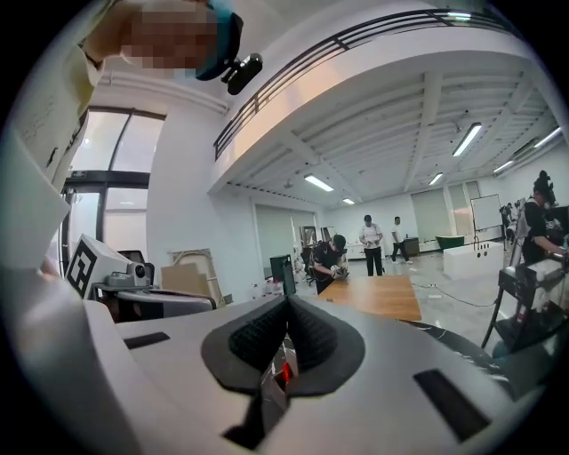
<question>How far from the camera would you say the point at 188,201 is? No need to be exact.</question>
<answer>2.4 meters</answer>
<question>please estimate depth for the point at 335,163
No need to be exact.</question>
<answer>2.7 meters</answer>
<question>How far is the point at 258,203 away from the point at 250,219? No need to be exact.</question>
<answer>0.6 meters</answer>
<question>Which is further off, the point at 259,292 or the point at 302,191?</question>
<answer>The point at 302,191</answer>
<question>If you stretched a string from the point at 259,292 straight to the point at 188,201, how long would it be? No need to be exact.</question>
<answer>2.7 meters</answer>
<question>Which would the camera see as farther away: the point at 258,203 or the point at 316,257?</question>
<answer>The point at 258,203</answer>
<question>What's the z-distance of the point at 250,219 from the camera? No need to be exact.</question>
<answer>3.5 meters</answer>
